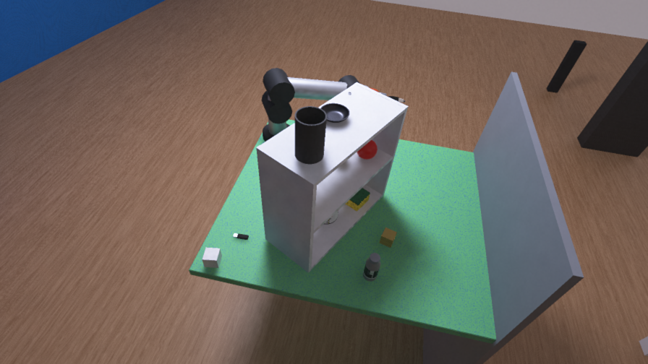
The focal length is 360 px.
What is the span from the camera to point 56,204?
7.145 ft

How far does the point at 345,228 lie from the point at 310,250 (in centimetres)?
22.3

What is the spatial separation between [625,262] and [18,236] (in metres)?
3.500

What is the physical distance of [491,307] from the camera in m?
1.048

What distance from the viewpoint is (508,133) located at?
3.896ft

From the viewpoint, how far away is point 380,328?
5.837 ft

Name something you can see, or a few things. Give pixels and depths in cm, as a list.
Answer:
- block (388, 237): 114.9 cm
- bottle (372, 267): 103.0 cm
- bowl (335, 112): 99.6 cm
- mug (309, 134): 78.8 cm

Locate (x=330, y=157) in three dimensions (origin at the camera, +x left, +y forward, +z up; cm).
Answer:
(-1.7, 87.5, 6.0)

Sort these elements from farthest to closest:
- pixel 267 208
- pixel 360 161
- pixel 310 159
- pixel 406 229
1. pixel 406 229
2. pixel 360 161
3. pixel 267 208
4. pixel 310 159

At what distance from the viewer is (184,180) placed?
2.378 m

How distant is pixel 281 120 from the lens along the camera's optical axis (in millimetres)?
1400

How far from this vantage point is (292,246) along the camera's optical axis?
41.72 inches

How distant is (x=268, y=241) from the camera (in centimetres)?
115.6

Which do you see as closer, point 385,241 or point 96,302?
point 385,241

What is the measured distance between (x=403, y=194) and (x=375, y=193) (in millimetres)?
110

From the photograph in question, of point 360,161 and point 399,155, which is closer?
point 360,161

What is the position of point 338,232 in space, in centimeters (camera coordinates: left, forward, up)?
(-4.6, 118.2, -16.7)

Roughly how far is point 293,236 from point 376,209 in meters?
0.381
